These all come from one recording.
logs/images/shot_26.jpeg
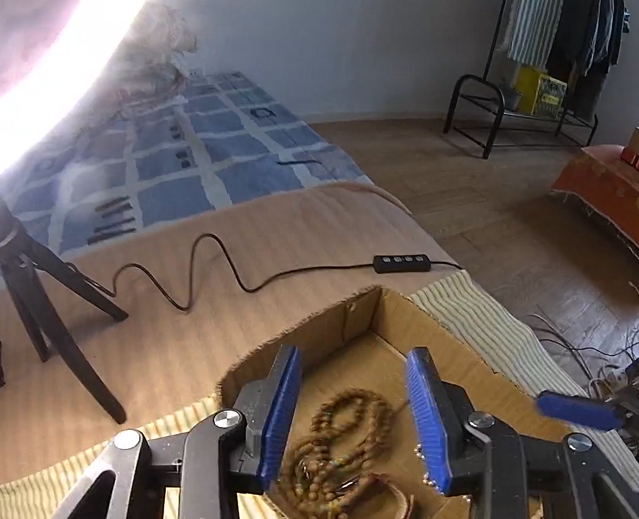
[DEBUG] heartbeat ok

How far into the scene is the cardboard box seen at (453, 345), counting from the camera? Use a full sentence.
The camera's distance to the cardboard box seen at (453, 345) comes out to 25.0 centimetres.

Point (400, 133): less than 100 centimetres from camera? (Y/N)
N

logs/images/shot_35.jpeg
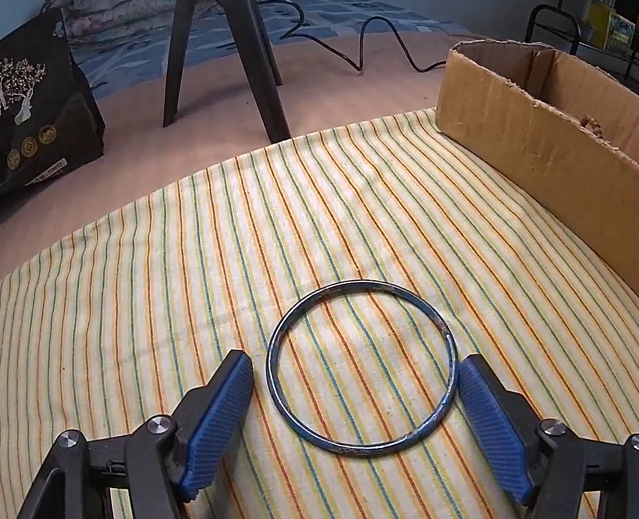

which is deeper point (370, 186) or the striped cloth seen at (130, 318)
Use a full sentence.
Given point (370, 186) and the striped cloth seen at (130, 318), the farther one from the lens is point (370, 186).

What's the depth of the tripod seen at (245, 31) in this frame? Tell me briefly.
The tripod seen at (245, 31) sits 18.8 centimetres from the camera.

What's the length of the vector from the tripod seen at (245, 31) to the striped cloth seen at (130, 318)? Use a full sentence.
The real-world distance between the tripod seen at (245, 31) and the striped cloth seen at (130, 318) is approximately 18.9 centimetres.

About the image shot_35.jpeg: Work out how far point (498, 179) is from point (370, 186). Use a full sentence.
The real-world distance between point (498, 179) and point (370, 186) is approximately 8.1 centimetres.

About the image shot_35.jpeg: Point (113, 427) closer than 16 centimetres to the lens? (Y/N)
Y

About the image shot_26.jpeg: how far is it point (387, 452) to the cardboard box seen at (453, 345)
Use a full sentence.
A straight line from point (387, 452) to the cardboard box seen at (453, 345) would be 10.1 centimetres long.

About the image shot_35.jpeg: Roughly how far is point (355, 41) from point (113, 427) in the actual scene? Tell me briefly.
As the crow flies, point (355, 41) to point (113, 427) is 47.1 centimetres.

